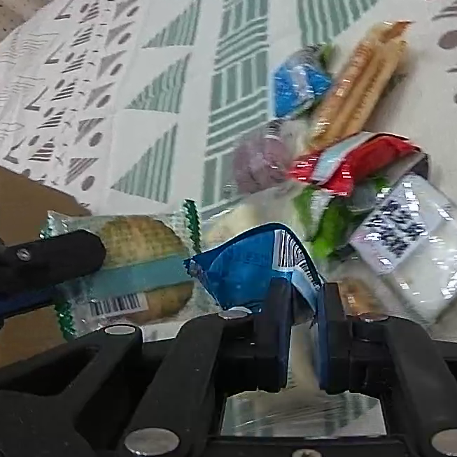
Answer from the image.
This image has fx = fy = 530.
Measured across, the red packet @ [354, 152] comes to 2.2 cm.
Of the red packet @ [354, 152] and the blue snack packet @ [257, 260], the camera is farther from the red packet.
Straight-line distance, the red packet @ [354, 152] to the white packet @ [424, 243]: 5.6 cm.
